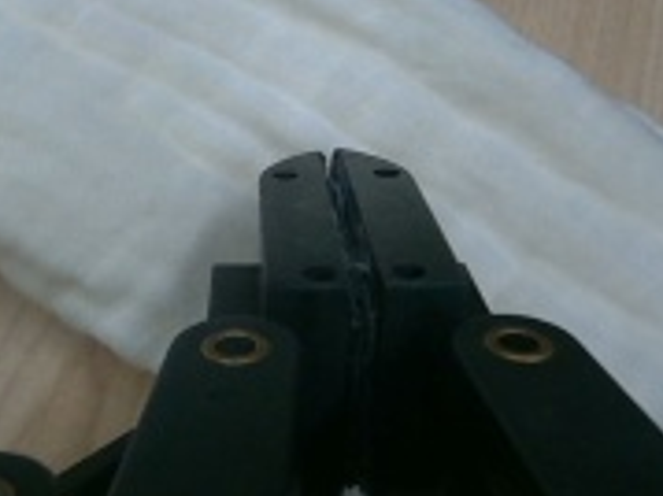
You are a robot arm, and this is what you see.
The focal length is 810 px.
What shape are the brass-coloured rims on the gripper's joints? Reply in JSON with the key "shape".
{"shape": "ring"}
Estimate the real-world distance between the cloth at pixel <42, 27> and the spot at <283, 198>. I need it in millimetres. No need to be exact. Just the number.
38
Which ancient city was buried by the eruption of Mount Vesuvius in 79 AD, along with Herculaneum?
Pompeii
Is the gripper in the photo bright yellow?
No, the gripper is black.
50 mm — is the spot at <520, 198> closer than that to the camera?
no
What's the depth to the cloth at pixel <42, 27>? I need it in millimetres. No need to be exact. Just the number.
97
How far are the spot at <224, 90> and the spot at <342, 438> from each other? I need it in millimetres. No need to be exact. Just the number.
47
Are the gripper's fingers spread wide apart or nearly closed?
Nearly closed
